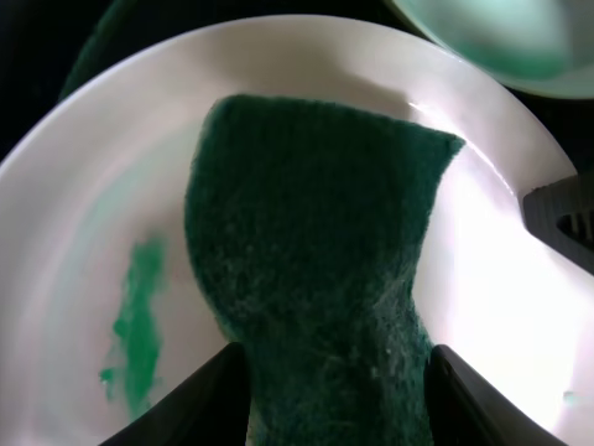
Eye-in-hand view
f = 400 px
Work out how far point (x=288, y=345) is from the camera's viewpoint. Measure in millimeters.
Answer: Approximately 89 mm
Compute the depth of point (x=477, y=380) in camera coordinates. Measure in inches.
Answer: Approximately 2.8 in
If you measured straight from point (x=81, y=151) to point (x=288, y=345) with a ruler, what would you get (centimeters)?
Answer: Approximately 6.9 cm
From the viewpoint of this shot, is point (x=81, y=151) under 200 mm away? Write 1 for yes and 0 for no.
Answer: 1
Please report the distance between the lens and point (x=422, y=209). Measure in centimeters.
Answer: Approximately 9.4 cm
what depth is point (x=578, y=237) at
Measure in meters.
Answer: Approximately 0.110 m
